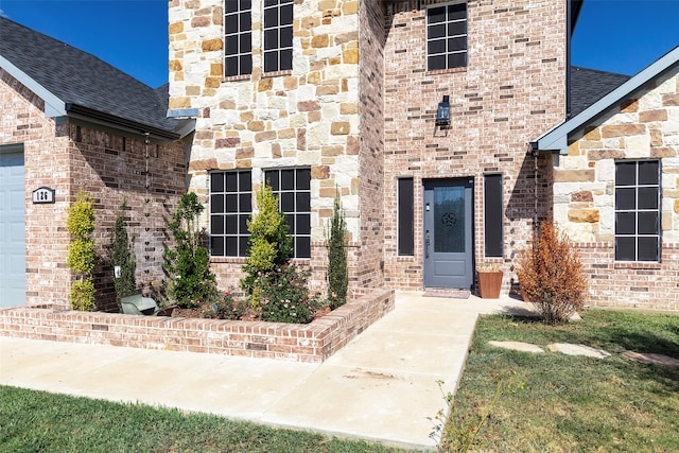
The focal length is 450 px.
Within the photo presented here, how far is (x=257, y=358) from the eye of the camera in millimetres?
5125

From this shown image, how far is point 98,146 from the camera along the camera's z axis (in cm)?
756

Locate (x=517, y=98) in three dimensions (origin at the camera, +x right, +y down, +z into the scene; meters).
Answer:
(3.62, -2.62, 9.15)

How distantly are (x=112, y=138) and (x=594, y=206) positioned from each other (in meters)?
8.64

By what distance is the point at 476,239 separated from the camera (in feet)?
30.8

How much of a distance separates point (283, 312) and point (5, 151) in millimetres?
5784

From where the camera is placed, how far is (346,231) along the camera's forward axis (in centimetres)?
827

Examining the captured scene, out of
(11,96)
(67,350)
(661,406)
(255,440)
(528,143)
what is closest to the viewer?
(255,440)

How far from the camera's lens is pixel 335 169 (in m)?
8.27

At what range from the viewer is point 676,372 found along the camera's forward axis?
4676 millimetres

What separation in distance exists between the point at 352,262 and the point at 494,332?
2.86 metres

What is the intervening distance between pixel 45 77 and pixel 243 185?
12.2ft

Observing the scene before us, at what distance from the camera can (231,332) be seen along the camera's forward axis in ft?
17.2

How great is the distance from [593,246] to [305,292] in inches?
208

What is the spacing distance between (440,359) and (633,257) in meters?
5.27

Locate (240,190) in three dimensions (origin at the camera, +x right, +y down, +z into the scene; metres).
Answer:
(-2.00, -0.73, 9.05)

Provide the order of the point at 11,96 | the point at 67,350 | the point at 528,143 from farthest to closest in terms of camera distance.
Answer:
the point at 528,143
the point at 11,96
the point at 67,350

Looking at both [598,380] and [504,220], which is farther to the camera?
[504,220]

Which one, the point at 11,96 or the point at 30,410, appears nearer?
the point at 30,410

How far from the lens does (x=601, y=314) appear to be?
24.9ft

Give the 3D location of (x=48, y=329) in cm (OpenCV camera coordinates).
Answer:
(-389, 138, 600)

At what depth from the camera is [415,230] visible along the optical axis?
9812mm

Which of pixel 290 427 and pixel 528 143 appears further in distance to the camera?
pixel 528 143
